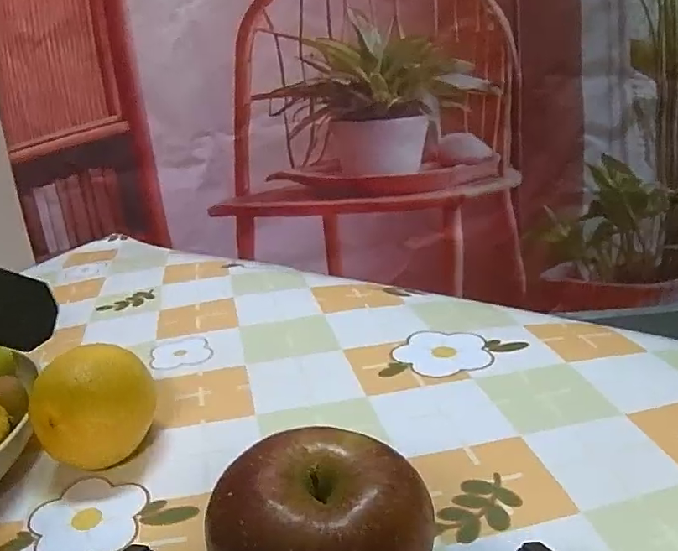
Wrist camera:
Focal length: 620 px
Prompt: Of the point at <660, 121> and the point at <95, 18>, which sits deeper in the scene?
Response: The point at <660, 121>.

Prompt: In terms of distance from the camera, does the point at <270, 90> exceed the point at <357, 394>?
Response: Yes.

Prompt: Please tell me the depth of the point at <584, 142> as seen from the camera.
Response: 932mm.

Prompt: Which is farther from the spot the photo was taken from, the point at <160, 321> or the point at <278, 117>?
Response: The point at <278, 117>.

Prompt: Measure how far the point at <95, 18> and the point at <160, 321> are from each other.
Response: 557mm.

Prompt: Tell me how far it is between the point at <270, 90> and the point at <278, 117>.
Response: 41mm.

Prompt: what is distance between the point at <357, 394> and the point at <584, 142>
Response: 782mm.

